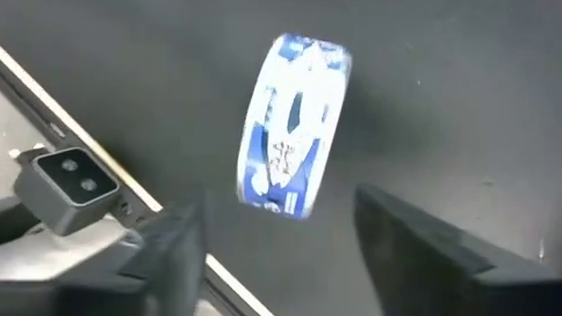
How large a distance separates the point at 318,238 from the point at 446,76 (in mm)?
118

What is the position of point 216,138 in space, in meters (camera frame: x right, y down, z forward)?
(-0.041, -0.012, 0.239)

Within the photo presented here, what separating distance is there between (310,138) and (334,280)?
0.127m

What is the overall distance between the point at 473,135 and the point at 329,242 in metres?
0.101

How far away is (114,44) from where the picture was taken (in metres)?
0.245

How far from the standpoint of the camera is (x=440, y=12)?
204 mm

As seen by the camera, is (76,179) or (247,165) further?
(76,179)

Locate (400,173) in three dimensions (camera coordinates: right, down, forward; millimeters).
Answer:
(67, 9, 220)

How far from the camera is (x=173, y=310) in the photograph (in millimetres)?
72

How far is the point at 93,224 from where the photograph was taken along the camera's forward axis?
0.812 feet

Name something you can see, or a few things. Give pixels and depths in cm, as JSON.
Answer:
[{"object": "blue-and-white can", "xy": [294, 123], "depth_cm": 14.2}]

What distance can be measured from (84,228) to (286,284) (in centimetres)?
13.1

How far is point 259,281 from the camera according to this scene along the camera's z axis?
247 mm

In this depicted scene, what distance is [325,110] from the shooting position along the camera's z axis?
0.141 m

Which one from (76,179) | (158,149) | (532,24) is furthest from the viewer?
(158,149)

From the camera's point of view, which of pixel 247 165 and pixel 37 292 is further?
pixel 247 165

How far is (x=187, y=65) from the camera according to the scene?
0.776 ft

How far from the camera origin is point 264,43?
22.5cm
